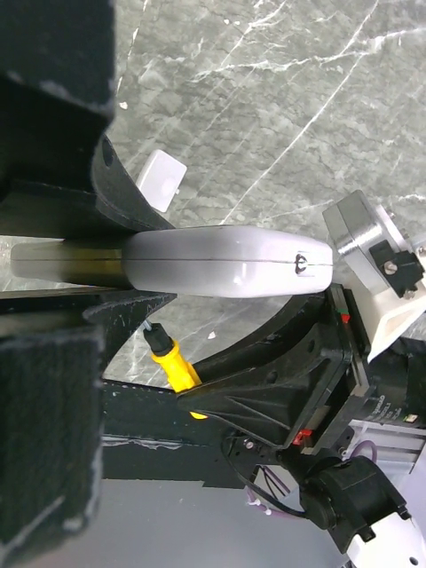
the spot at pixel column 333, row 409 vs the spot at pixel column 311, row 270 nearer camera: the spot at pixel column 311, row 270
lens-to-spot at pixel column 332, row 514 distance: 36 cm
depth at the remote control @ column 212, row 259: 8 cm
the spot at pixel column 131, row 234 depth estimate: 10 cm
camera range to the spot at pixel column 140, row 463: 40 cm
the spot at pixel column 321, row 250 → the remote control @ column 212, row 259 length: 4 cm
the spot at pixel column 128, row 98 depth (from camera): 30 cm
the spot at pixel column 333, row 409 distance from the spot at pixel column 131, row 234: 16 cm
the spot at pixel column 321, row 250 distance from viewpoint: 10 cm
